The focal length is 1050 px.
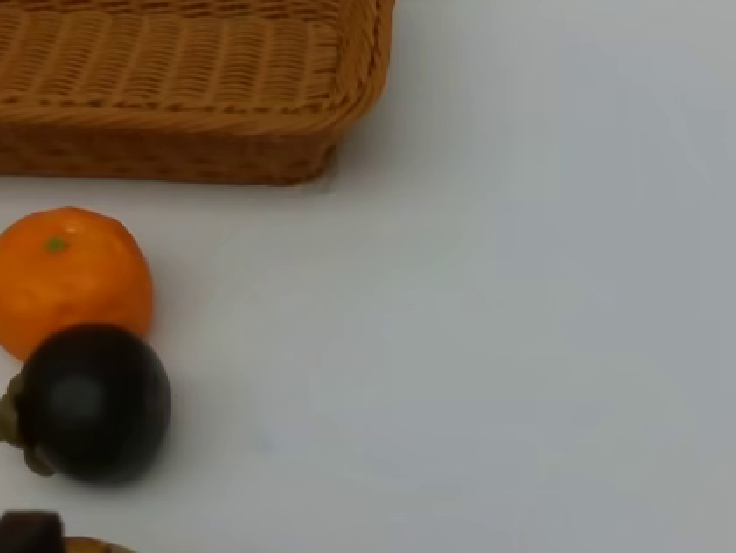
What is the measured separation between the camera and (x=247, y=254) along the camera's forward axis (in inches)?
20.40

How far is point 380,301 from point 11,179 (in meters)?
0.213

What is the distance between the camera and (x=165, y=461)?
1.434 feet

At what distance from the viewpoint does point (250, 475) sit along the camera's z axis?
0.431 meters

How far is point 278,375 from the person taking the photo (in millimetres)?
466

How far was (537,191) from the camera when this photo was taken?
1.777 ft

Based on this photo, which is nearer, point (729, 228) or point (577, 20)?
point (729, 228)

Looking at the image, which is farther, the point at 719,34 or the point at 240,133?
the point at 719,34

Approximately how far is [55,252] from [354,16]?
0.789ft

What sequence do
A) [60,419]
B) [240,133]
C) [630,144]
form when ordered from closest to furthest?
[60,419] → [240,133] → [630,144]

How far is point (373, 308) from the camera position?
490mm

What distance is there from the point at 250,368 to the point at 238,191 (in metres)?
0.118

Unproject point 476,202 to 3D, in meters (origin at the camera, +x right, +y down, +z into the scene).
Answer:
(0.056, -0.038, 0.538)

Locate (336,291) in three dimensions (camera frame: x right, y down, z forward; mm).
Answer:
(-15, 7, 499)

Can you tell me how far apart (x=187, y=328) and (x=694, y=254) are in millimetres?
244

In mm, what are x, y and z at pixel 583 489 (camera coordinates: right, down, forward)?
(86, 85, 421)

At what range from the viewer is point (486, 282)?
0.500 metres

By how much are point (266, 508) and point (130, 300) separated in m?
0.110

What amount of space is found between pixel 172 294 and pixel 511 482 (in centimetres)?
18.5

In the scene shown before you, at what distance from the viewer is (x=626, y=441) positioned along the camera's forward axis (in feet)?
1.429

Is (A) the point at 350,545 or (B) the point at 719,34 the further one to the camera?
(B) the point at 719,34

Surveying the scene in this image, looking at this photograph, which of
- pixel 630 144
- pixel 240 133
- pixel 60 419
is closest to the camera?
pixel 60 419

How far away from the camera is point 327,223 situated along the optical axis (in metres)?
0.532
